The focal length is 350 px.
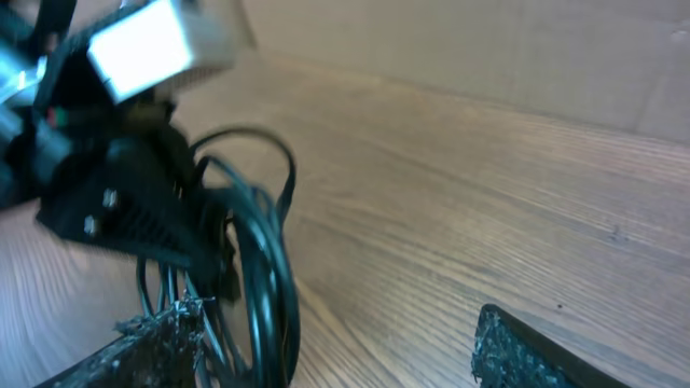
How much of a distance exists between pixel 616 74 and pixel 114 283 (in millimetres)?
624

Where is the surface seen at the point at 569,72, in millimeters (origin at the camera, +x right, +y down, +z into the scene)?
(273, -143, 416)

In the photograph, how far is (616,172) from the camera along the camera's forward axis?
36.6cm

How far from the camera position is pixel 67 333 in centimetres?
37.6

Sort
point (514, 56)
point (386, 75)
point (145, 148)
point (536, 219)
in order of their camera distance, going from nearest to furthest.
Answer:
point (145, 148), point (536, 219), point (514, 56), point (386, 75)

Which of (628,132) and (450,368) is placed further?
(628,132)

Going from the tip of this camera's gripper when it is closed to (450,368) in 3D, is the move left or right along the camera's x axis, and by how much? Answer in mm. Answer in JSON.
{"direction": "right", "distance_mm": 84}

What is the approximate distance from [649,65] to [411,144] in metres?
0.261

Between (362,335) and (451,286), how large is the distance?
9.1cm

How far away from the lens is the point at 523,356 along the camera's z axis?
71mm

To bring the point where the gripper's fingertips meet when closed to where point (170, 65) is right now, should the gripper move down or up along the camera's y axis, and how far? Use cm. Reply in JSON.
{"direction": "up", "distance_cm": 8.4}

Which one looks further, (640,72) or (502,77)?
(502,77)

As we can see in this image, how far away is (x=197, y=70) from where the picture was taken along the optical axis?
146 millimetres

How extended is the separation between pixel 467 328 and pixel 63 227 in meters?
0.282

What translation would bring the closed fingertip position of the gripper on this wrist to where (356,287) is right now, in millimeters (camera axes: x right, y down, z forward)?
(14, 57, 244)

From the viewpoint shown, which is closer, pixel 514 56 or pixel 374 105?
pixel 514 56

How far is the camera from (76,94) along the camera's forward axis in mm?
154

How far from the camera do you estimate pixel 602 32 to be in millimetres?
370

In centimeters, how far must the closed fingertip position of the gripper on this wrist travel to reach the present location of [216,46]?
12.2

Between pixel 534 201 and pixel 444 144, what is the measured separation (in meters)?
0.137

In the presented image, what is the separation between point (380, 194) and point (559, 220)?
0.615 feet

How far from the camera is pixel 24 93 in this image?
0.494 feet

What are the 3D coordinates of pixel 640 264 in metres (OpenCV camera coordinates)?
(0.252, 0.061, 0.292)

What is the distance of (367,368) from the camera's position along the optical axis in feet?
0.927

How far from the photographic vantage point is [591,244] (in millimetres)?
315

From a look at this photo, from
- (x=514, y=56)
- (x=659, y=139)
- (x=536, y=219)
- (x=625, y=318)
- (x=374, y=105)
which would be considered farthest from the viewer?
(x=374, y=105)

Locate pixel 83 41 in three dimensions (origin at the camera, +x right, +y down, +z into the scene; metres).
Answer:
(-0.102, -0.060, 0.137)
